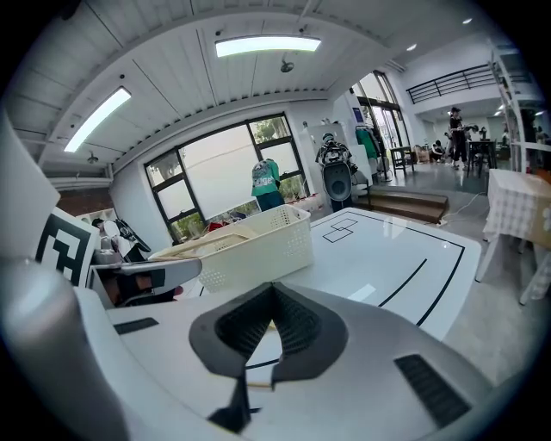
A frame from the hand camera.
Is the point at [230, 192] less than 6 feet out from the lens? Nope.
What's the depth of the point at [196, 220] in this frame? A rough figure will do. Maybe 9 feet.
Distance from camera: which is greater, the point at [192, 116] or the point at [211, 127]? The point at [211, 127] is more distant.
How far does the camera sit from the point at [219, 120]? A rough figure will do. 7 feet, roughly.
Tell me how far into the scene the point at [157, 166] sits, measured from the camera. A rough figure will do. Close to 8 feet.
